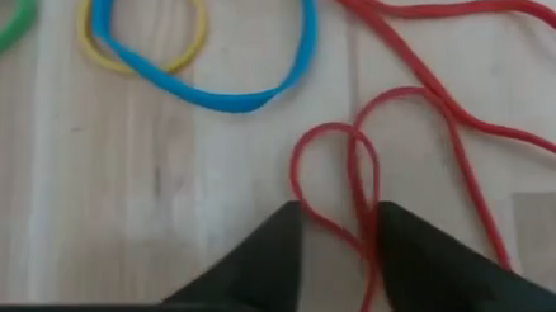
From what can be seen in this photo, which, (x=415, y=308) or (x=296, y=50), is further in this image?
(x=296, y=50)

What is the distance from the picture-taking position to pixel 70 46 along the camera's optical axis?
0.361 ft

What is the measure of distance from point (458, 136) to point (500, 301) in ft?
0.190

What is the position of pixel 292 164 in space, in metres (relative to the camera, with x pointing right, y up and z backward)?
(0.004, -0.002, -0.106)

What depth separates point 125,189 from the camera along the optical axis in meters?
0.105

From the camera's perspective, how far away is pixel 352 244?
0.105 metres

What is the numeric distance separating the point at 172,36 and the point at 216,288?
0.072 metres

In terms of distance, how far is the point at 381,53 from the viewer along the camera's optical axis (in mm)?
109

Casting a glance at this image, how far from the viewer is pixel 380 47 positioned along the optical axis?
10.9 centimetres

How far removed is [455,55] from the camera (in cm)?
10.8

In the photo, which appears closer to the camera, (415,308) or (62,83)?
(415,308)

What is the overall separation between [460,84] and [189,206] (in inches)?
3.07

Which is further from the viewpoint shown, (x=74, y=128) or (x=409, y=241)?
(x=74, y=128)

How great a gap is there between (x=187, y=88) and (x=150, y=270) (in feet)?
0.150

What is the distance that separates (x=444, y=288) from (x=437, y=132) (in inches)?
2.06

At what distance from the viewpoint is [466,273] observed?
66 mm

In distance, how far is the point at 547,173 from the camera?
10.5 centimetres

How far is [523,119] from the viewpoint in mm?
106

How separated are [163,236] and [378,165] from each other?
0.057m

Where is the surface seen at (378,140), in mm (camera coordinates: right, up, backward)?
(27, 4, -106)

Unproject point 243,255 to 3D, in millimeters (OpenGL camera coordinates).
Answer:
(-6, -18, -74)
